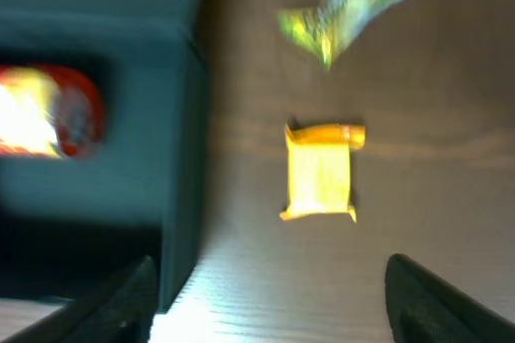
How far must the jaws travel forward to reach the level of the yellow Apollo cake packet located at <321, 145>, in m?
I'd say 0.174 m.
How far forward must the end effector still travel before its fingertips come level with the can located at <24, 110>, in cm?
Roughly 13.5 cm.
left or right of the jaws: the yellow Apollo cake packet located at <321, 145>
Right, judging by the image.
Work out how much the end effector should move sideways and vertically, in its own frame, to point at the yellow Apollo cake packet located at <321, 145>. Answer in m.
It's 0.044 m to the right and 0.027 m down in the gripper's frame.
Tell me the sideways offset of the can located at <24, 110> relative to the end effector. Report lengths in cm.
Approximately 16.1 cm to the left.
